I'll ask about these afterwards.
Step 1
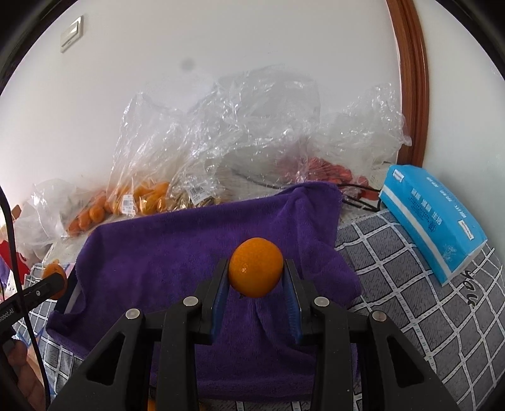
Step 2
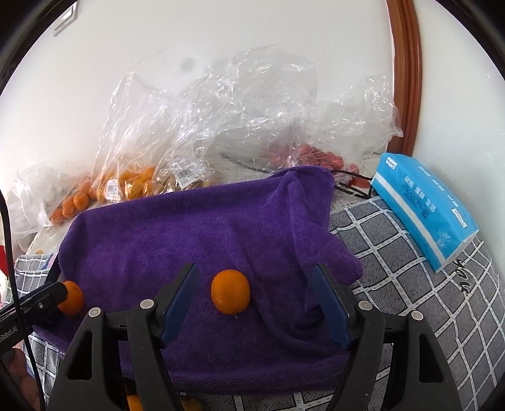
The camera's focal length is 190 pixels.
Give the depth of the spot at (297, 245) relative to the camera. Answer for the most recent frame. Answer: 17.6 cm
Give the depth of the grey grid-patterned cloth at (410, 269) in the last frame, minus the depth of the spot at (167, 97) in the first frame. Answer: -15.6 cm
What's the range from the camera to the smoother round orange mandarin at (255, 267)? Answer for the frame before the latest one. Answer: 10.1 cm
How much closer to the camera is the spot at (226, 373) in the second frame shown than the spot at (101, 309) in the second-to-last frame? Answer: 5.8 cm
